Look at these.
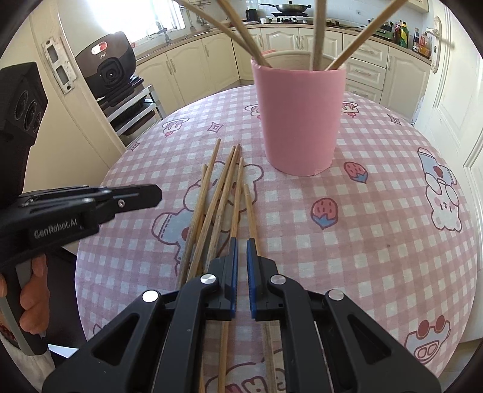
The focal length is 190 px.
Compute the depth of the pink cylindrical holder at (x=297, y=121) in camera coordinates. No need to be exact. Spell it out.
thirteen centimetres
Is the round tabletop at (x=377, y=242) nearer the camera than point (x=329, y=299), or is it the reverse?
point (x=329, y=299)
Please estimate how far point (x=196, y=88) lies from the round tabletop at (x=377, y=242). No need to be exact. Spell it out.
one hundred ninety centimetres
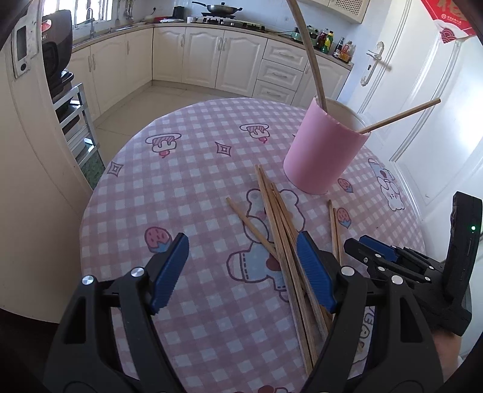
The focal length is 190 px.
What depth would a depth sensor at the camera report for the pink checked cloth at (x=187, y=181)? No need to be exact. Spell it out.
twenty-one centimetres
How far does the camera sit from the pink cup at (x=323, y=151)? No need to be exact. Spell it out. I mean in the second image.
nineteen centimetres
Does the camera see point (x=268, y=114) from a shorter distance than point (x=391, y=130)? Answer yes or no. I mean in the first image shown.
yes
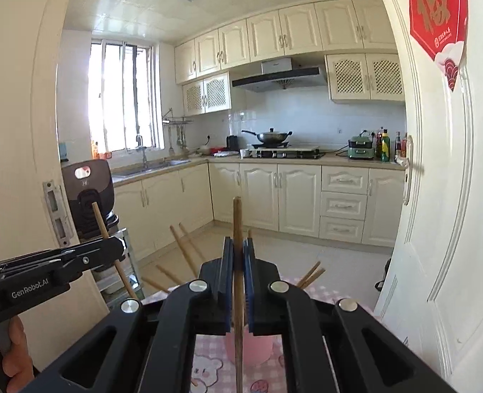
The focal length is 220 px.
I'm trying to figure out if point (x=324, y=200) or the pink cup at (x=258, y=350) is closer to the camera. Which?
the pink cup at (x=258, y=350)
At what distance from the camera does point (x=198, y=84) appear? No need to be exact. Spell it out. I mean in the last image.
two hundred forty-two centimetres
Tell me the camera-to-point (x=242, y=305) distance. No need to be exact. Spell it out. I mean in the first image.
twelve centimetres
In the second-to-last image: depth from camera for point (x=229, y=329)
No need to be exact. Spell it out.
thirteen centimetres
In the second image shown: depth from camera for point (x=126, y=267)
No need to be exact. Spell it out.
fourteen centimetres
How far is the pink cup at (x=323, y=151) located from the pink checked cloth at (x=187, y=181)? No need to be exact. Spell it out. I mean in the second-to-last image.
sixteen centimetres
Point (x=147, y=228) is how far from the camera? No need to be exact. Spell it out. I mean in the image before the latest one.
seventeen centimetres
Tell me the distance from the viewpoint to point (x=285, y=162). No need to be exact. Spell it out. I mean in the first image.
eighteen centimetres
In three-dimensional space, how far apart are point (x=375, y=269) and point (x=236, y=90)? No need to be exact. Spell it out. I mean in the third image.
two hundred twenty-seven centimetres
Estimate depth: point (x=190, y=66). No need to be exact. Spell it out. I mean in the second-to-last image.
one hundred fifty-nine centimetres
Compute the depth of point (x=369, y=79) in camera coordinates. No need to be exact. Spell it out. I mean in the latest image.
one hundred forty-seven centimetres
